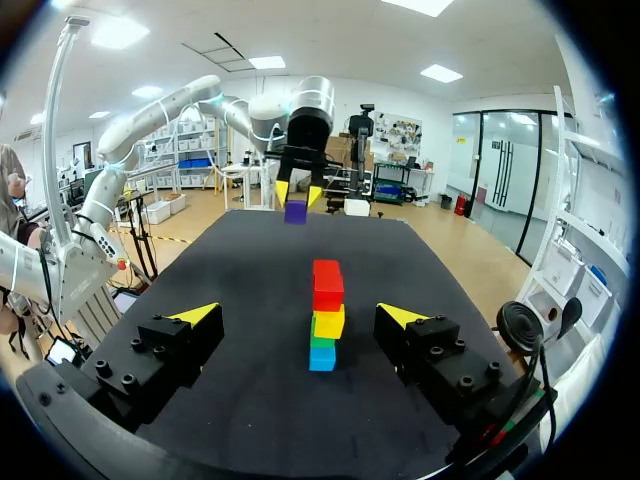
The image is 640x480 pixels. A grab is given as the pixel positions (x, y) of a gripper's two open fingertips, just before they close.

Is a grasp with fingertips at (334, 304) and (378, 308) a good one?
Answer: No

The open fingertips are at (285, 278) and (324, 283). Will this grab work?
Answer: No

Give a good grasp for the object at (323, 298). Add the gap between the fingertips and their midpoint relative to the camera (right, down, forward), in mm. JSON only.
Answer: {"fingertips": [[303, 297], [347, 298]], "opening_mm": 52, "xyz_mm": [23, 76, 240]}

